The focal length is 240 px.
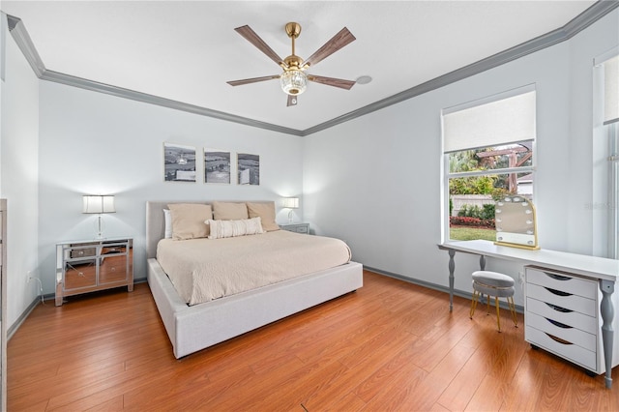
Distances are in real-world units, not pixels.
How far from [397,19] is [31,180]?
4.14 metres

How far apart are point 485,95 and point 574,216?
5.02ft

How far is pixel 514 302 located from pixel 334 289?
1910 mm

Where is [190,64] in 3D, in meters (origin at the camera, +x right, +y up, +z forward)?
(-1.37, 1.62, 2.71)

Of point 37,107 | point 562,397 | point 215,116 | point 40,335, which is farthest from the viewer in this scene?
point 215,116

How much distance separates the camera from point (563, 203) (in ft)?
7.33

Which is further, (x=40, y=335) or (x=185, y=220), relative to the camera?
(x=185, y=220)

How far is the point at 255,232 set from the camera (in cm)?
374

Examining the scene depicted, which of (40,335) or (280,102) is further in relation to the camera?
(280,102)

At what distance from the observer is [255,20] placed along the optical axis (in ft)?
6.74

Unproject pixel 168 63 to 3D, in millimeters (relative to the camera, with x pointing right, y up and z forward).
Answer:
(-1597, 1619, 2684)

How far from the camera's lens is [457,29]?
218 centimetres

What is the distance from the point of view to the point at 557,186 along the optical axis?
2.27 metres

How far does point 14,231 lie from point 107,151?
4.70 ft

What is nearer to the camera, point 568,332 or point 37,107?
point 568,332

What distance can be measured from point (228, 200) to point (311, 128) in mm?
2360

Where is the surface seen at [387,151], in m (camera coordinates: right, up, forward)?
(1.22, 0.86, 3.71)

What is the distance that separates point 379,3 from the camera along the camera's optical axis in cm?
190

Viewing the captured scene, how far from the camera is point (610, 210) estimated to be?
1.97 m

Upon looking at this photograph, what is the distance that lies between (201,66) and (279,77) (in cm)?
119

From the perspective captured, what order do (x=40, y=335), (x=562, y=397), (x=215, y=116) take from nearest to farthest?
(x=562, y=397)
(x=40, y=335)
(x=215, y=116)

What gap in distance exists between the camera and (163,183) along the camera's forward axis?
373cm

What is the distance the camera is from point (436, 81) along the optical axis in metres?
3.07
